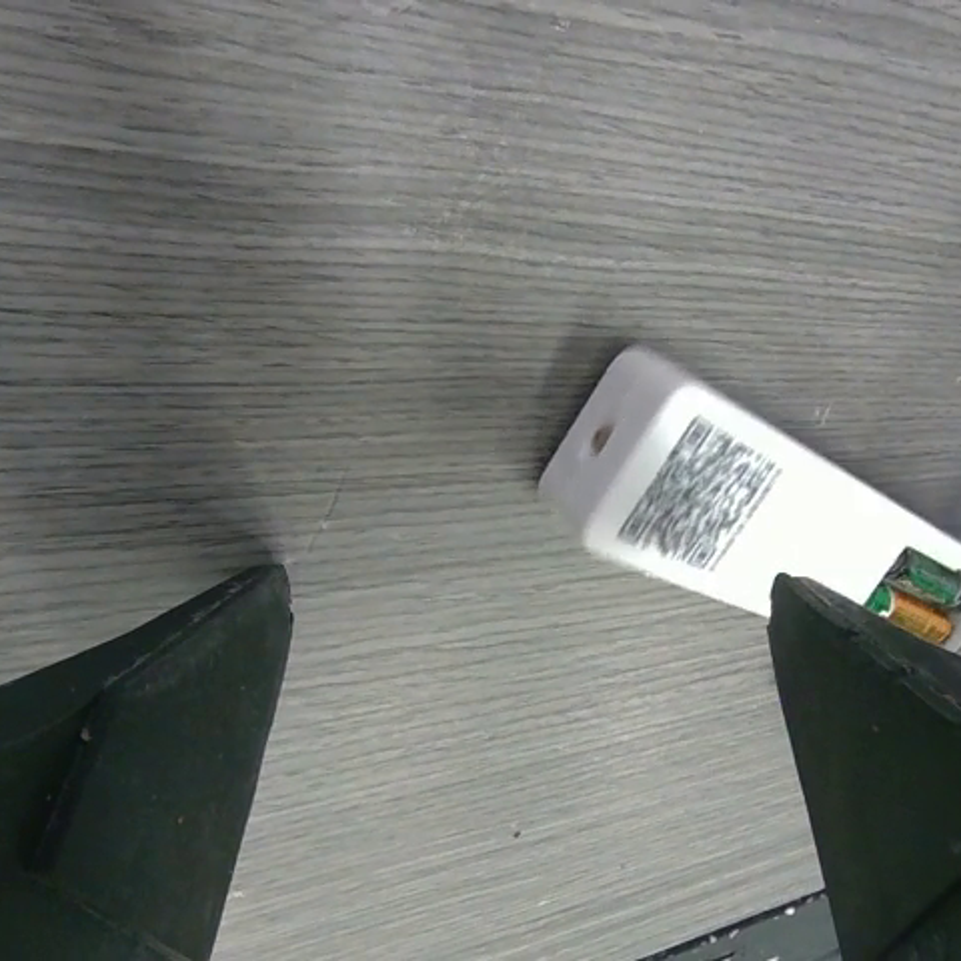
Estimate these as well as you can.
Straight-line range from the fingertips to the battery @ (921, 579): 113 mm.
